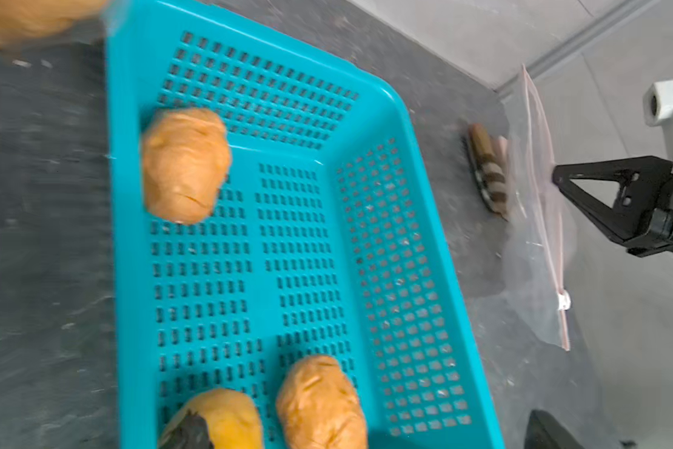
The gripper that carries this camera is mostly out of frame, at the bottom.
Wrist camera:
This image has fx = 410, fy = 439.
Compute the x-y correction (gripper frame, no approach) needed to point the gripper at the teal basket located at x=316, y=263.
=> Left by 0.052 metres, down by 0.132 metres
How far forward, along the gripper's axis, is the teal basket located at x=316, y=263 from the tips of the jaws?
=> 0.267 metres
